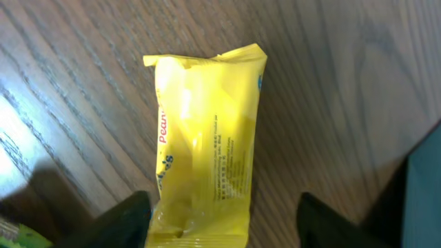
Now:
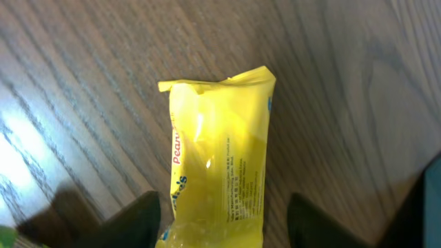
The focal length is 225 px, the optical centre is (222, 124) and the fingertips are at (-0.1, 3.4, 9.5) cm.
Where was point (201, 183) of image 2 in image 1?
[187, 162]
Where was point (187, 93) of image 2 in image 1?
[173, 67]
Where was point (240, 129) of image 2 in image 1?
[229, 107]
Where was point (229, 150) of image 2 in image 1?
[217, 128]
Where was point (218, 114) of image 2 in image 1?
[205, 90]
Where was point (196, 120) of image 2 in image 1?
[183, 96]
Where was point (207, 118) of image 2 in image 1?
[194, 94]
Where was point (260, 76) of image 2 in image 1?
[251, 54]
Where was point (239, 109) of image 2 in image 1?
[228, 86]
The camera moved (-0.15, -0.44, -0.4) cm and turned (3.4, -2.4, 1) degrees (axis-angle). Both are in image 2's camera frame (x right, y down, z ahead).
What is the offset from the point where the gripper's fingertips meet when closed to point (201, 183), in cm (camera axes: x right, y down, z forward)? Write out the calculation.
In image 1: (187, 162)
Lens distortion: small
Corrected for the turn = (187, 162) rotated by (-3.4, 2.4, -1) degrees = (197, 176)
Shift in y = 176 − 183 = -7 px, too small to triangulate
Depth by eye ≈ 10.5 cm
Right of the camera = (x − centre x) × depth / focal length = (201 − 222) × 10.5 / 225 = -1.0 cm
Down from the camera = (y − centre y) × depth / focal length = (183 − 124) × 10.5 / 225 = 2.8 cm
From the fingertips = (right, down, depth) − fingertips = (-1.0, 2.8, 10.5) − (-0.1, 3.4, 9.5) = (-0.9, -0.6, 1.0) cm
Between the fingers? maybe
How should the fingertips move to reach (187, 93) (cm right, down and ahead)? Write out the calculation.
In image 1: (173, 67)
Lens distortion: small
Corrected for the turn = (173, 67) rotated by (-3.4, 2.4, -1) degrees = (183, 82)
Shift in y = 82 − 93 = -11 px
Pixels from centre = 82 − 124 = -42 px
Depth = (focal length × move down − pixels from centre × move ahead) / shift = (225 × (-0.44) − (-42) × (-0.4)) / (-11) = (-99 − 16.8) / (-11) = -115.8 / (-11) = 10.5 cm
Right of the camera = (x − centre x) × depth / focal length = (187 − 222) × 10.5 / 225 = -1.6 cm
Down from the camera = (y − centre y) × depth / focal length = (93 − 124) × 10.5 / 225 = -1.4 cm
From the fingertips = (right, down, depth) − fingertips = (-1.6, -1.4, 10.5) − (-0.1, 3.4, 9.5) = (-1.5, -4.8, 1.0) cm
Between the fingers? no
